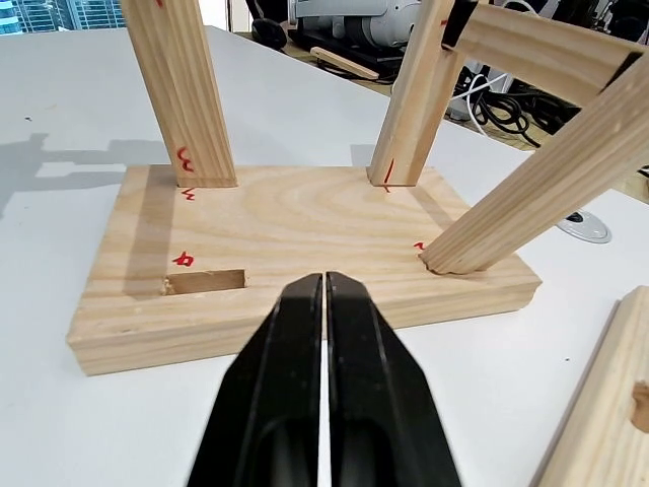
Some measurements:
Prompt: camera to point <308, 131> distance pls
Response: 33.9 cm

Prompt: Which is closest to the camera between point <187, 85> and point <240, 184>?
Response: point <187, 85>

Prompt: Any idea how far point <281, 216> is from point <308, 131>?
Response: 19.0 cm

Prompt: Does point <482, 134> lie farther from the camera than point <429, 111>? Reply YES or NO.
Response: YES

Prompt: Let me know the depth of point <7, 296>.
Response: 15.1 cm

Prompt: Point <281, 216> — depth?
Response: 18.9 cm

